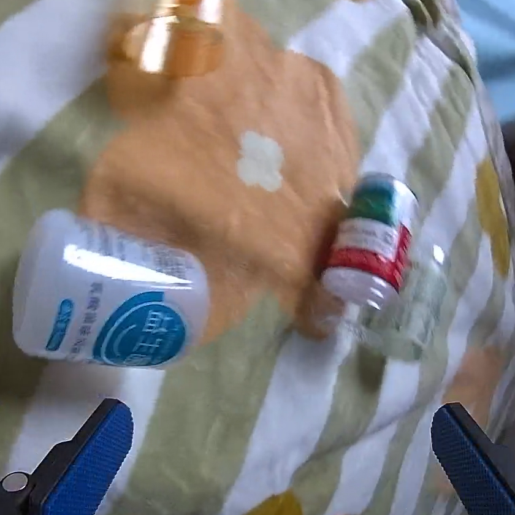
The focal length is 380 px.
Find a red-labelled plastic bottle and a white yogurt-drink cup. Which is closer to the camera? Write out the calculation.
Red-labelled plastic bottle: pixel (371, 243), depth ≈ 26.4 cm
White yogurt-drink cup: pixel (109, 292), depth ≈ 12.3 cm
Depths: 12.3 < 26.4
Closer: white yogurt-drink cup
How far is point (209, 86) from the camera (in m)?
0.225
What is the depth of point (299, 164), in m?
0.290
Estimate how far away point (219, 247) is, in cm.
23.3
